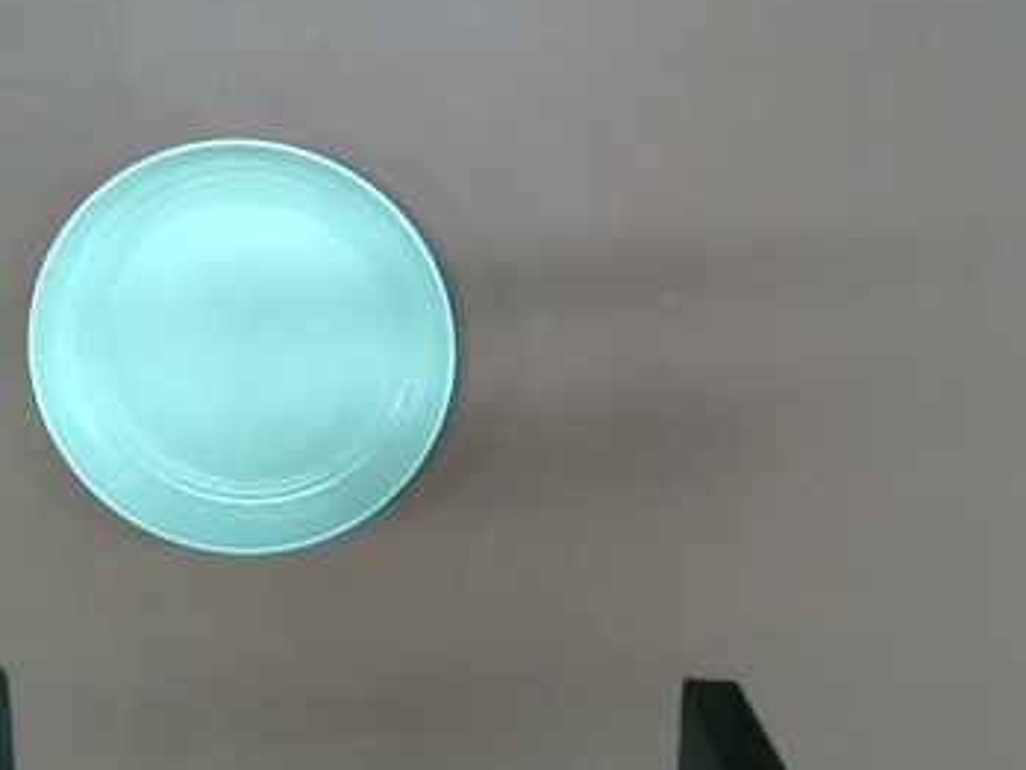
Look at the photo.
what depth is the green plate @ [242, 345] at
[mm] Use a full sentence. From where the picture was taken, the green plate @ [242, 345] is about 552 millimeters away.
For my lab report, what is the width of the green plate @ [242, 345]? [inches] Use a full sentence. The width across the green plate @ [242, 345] works out to 7.9 inches.
